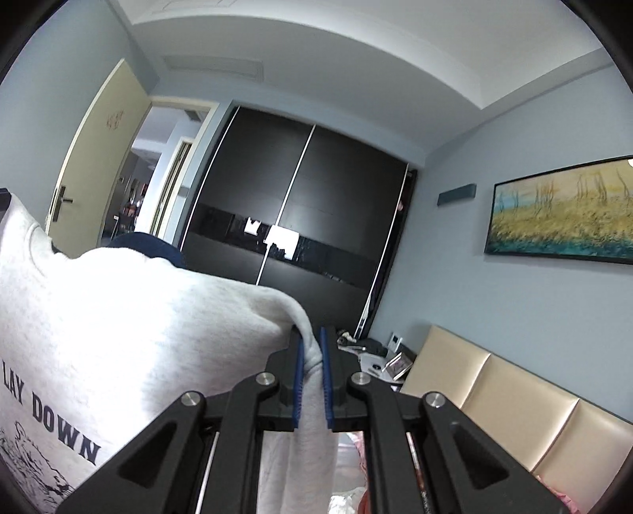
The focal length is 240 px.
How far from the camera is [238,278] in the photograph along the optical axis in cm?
187.5

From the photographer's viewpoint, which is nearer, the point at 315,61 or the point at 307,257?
the point at 315,61

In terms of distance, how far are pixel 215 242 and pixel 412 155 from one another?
1.895 m

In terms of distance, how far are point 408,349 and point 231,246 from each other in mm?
1509

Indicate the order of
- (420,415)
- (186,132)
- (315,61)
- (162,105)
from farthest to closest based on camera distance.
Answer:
(186,132)
(162,105)
(315,61)
(420,415)

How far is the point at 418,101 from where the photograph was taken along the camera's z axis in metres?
1.330

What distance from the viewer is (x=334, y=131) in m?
1.873

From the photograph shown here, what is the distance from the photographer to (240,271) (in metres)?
1.872

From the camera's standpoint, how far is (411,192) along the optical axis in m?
2.025

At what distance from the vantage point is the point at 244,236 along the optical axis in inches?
72.96

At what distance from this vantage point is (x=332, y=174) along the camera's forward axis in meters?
1.895

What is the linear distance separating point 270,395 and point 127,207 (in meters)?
4.917

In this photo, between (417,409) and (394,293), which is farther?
(394,293)

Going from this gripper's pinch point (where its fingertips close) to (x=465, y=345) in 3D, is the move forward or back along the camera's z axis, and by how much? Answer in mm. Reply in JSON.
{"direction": "forward", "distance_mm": 771}

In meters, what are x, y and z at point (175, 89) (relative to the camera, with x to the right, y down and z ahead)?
(-1.295, -1.673, 1.549)

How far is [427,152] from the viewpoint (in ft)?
6.388

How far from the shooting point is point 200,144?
1.684 metres

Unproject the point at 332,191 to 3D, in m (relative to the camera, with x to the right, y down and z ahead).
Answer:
(0.151, -0.611, 1.905)

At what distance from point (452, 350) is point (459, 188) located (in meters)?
1.073

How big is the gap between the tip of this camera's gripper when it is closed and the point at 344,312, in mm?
1903

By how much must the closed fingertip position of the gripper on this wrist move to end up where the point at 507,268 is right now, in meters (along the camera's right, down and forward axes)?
(0.902, -0.030, 0.739)

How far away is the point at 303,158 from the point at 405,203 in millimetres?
974

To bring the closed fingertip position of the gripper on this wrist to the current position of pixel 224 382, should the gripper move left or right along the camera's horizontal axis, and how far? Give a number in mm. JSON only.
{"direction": "left", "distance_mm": 50}

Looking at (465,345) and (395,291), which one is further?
(395,291)

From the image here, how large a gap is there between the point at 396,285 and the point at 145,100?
284.3cm

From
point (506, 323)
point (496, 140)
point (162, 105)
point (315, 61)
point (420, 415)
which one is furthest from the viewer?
point (162, 105)

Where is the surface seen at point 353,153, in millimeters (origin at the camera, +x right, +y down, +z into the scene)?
(346, -975, 1906)
